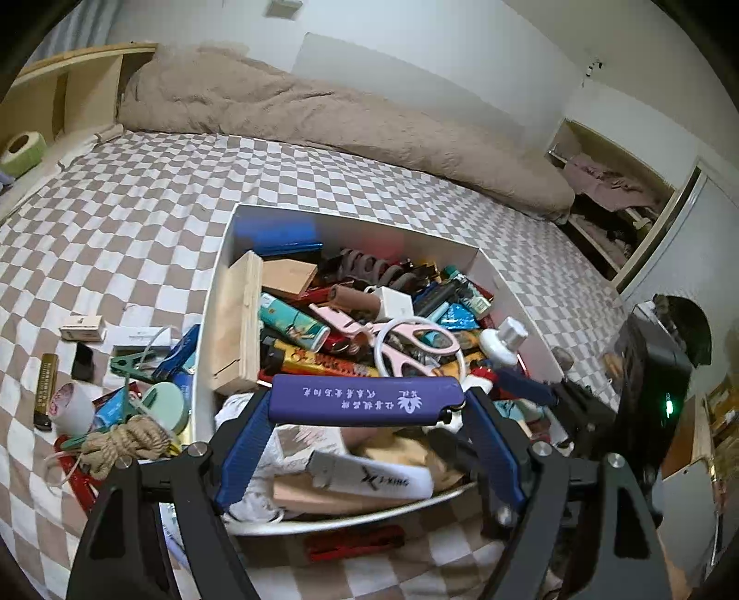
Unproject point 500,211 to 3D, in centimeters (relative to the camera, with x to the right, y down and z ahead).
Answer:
(51.4, -40.3, 95.1)

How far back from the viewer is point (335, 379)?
113 millimetres

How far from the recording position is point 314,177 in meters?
0.589

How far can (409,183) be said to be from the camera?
77.4 cm

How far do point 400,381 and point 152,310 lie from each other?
290 millimetres

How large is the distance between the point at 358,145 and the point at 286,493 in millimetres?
922

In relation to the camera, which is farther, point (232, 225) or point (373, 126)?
point (373, 126)

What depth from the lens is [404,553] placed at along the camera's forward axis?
0.177m

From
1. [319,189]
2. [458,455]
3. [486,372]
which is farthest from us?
[319,189]

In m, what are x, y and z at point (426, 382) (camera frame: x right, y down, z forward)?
(0.024, 0.027, 0.112)

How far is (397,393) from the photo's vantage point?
0.358 ft

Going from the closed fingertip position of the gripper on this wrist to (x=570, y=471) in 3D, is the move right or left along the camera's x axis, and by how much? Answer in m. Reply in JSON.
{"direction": "right", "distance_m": 0.059}

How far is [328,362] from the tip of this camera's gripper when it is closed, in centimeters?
6.2

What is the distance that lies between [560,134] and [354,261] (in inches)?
67.75

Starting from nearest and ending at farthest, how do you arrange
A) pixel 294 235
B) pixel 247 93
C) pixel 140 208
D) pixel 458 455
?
pixel 458 455
pixel 294 235
pixel 140 208
pixel 247 93

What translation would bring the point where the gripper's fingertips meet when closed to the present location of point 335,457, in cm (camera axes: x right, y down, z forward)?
(-1.6, 4.0, 0.6)

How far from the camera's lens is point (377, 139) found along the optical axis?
0.793 meters

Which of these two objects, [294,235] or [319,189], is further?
[319,189]

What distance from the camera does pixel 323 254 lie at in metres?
0.286

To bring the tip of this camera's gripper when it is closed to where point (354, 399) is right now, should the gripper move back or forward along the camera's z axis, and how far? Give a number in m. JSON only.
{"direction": "back", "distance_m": 0.023}

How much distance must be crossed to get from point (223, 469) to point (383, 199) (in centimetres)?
65.3

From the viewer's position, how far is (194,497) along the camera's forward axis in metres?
0.051

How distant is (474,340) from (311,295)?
6.41 inches

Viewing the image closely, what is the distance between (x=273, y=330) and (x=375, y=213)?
0.423 meters

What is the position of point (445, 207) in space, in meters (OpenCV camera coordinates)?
(0.223, -0.309, 0.745)

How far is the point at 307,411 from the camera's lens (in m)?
0.103

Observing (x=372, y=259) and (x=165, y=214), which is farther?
(x=165, y=214)
